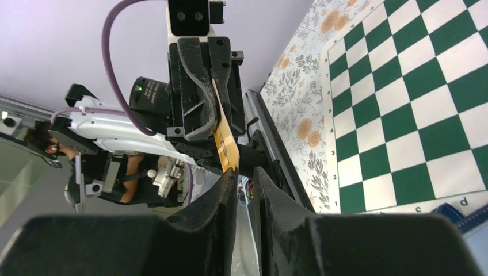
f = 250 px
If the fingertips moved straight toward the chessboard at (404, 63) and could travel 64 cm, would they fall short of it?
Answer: no
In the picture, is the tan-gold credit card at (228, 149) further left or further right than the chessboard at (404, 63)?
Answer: left
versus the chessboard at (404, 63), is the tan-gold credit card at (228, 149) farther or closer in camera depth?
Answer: closer
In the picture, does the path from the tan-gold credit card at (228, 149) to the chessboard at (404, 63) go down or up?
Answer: up
